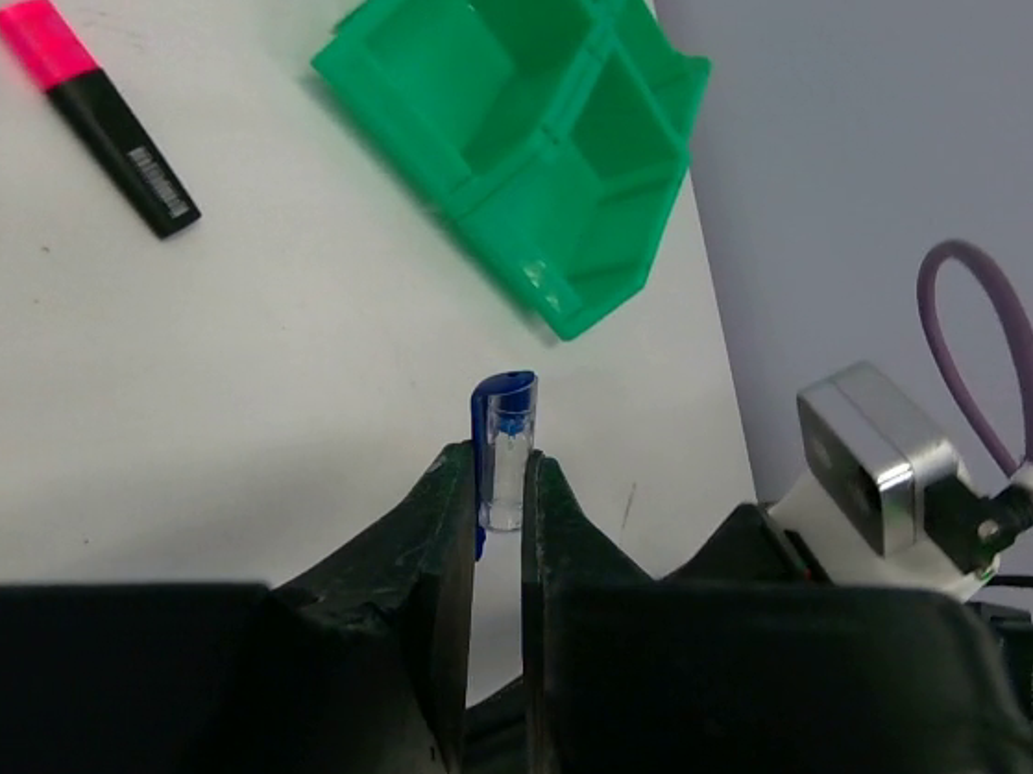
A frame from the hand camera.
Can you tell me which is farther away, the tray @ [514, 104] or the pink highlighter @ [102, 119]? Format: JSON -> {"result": "tray"}
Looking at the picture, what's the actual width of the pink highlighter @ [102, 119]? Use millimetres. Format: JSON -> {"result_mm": 25}
